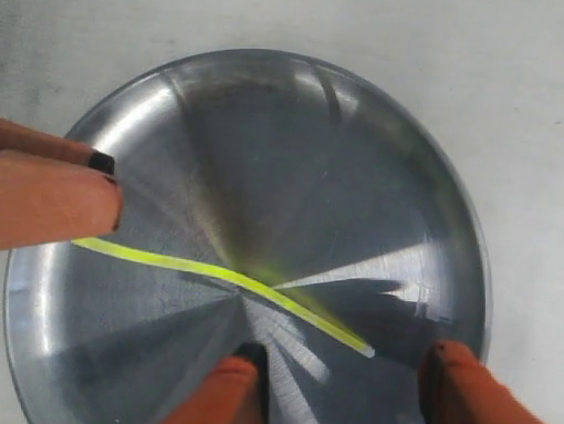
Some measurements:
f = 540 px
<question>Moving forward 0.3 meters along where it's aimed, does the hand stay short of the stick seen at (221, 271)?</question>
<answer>Nope</answer>
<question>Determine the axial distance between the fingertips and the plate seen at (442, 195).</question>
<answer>15.5 centimeters</answer>
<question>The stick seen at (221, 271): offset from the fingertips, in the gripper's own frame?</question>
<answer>6.7 centimeters left; 4.6 centimeters down; 16.5 centimeters forward</answer>
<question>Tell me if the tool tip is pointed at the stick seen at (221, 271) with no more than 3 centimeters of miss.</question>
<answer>Nope</answer>
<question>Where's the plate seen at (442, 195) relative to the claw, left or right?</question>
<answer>Right</answer>
